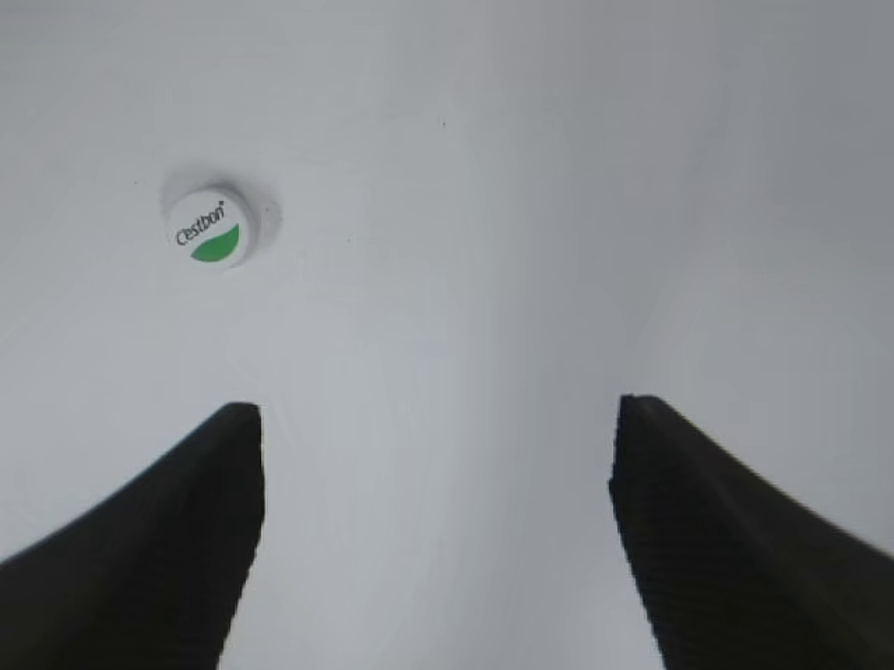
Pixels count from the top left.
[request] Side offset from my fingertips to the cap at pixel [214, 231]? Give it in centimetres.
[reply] left by 7.8 cm
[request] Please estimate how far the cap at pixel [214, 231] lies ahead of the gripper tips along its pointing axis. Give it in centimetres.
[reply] 13.4 cm
